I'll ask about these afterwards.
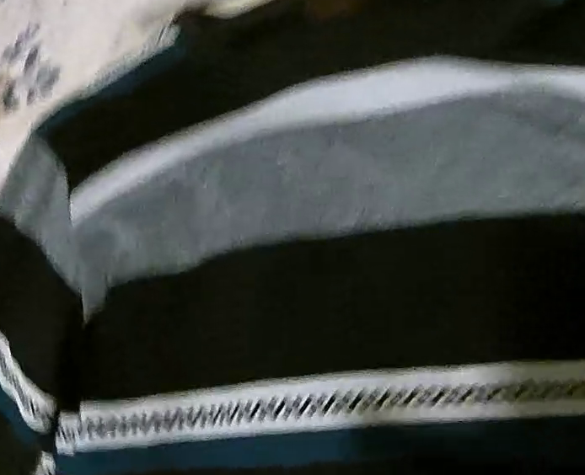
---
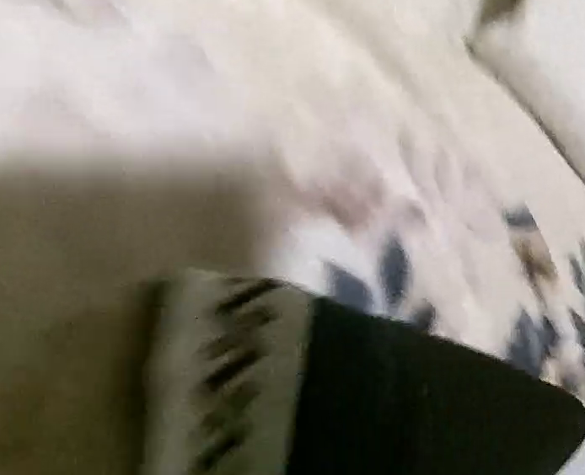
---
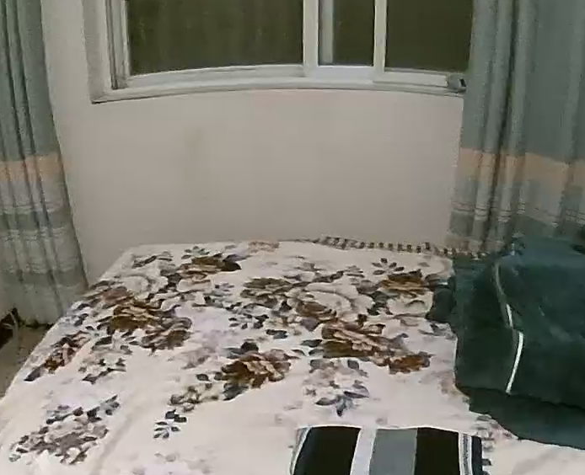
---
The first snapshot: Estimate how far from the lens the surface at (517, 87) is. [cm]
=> 23 centimeters or so.
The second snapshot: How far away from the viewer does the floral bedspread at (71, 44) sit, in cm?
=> Close to 13 centimeters.
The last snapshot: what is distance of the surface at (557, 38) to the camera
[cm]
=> The depth is 135 centimeters.
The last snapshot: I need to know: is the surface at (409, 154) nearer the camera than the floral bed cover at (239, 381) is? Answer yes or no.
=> no
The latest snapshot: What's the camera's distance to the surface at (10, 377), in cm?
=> Somewhere near 184 centimeters.
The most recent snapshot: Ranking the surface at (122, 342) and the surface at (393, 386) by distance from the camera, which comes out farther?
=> The surface at (122, 342).
